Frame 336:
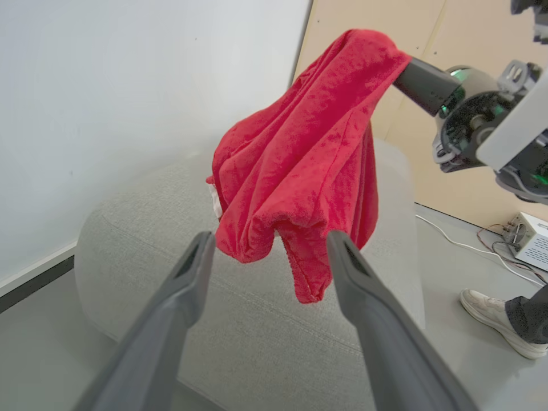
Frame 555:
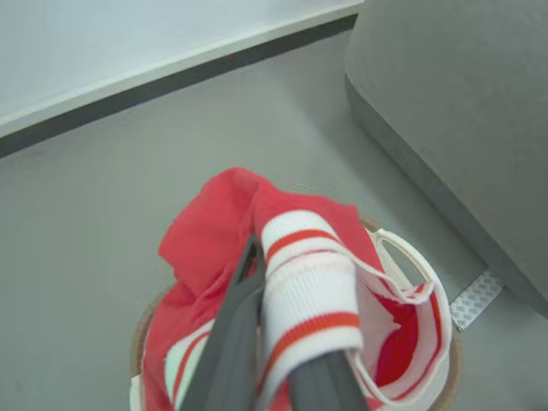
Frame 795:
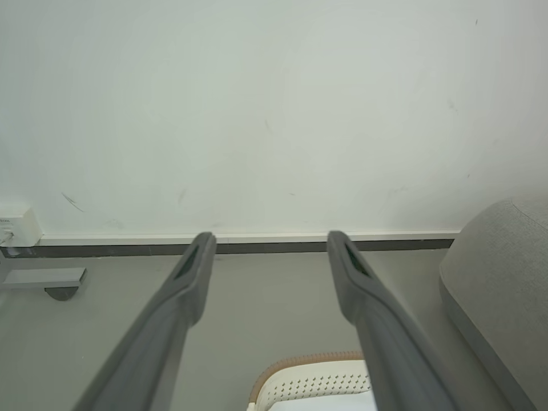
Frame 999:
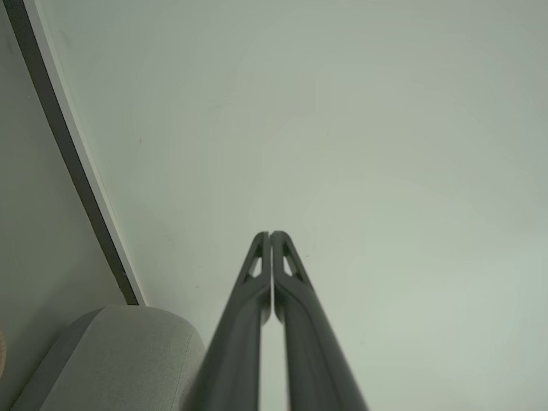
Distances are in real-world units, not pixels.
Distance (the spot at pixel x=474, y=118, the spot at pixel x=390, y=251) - 38.1 centimeters
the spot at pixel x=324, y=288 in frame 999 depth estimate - 87.1 centimeters
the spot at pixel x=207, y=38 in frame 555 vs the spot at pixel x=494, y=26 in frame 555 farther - The spot at pixel x=207, y=38 in frame 555
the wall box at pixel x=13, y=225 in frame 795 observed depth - 62.4 centimeters
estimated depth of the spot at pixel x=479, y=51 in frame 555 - 31.0 centimeters
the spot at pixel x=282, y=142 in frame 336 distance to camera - 18.1 centimeters
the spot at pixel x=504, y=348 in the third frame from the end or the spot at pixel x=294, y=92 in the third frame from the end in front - The spot at pixel x=504, y=348 in the third frame from the end
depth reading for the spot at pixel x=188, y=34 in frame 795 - 52.3 centimeters
